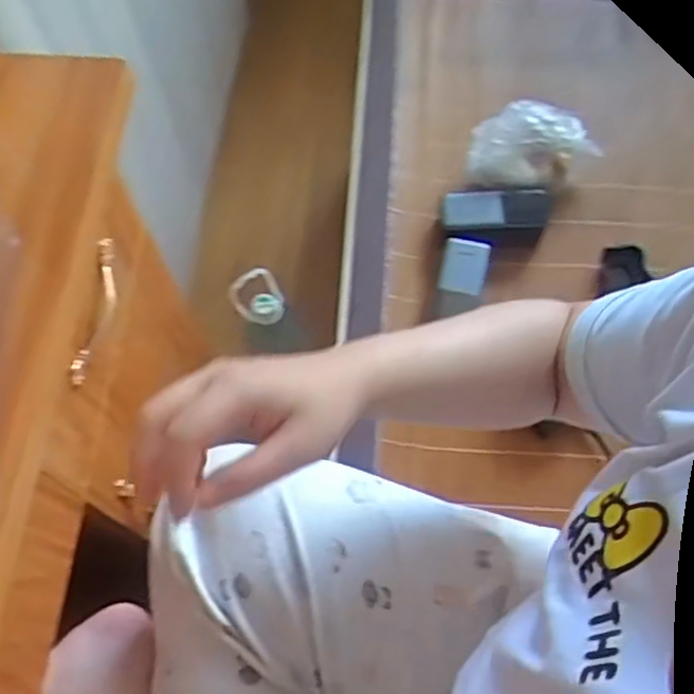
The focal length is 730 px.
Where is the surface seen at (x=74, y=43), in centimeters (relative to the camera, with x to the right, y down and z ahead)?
(-35.6, -39.6, 96.0)

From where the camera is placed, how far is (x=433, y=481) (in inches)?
31.20

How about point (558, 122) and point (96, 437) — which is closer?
point (96, 437)

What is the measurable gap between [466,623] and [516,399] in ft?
0.602

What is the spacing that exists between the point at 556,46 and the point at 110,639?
84.2 cm

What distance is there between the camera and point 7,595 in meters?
0.514

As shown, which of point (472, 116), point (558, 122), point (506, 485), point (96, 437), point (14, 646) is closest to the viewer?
point (14, 646)

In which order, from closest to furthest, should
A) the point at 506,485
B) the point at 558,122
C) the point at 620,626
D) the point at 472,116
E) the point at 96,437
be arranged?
1. the point at 620,626
2. the point at 96,437
3. the point at 506,485
4. the point at 558,122
5. the point at 472,116

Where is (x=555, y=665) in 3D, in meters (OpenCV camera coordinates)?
(0.104, 0.159, 0.366)

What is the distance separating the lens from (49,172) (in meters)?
0.614

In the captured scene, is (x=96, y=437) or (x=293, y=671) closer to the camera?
(x=293, y=671)

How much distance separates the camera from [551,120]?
876mm

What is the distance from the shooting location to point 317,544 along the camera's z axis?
1.915 feet

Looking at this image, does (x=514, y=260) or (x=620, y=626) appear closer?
(x=620, y=626)

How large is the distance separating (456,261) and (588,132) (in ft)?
0.765

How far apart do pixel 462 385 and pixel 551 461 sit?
374 mm

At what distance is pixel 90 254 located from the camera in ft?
2.057

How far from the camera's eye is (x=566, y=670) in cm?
35.6

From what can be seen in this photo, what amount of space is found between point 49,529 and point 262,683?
0.206m

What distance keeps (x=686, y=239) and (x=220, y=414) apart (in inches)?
28.20

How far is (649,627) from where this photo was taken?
33.3 centimetres

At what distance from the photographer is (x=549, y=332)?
21.50 inches

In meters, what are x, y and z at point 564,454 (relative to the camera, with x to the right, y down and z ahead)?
(0.242, 0.119, 0.816)
